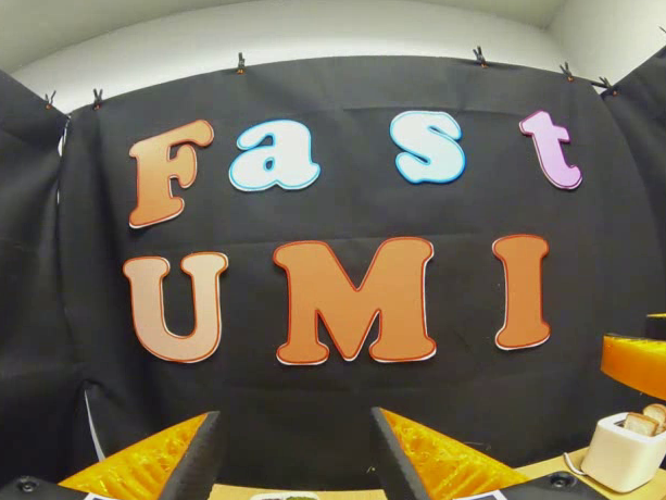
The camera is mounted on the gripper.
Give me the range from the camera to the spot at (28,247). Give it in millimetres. Approximately 703 millimetres.
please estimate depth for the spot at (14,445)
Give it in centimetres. It's roughly 44.1 centimetres from the lens.
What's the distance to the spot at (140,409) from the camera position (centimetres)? That's 79.9 centimetres.
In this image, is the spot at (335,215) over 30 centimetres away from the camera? Yes.
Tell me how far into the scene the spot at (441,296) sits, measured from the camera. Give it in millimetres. It's roughly 702 millimetres from the lens.
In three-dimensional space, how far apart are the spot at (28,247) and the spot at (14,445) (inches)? Roughly 24.8 inches.
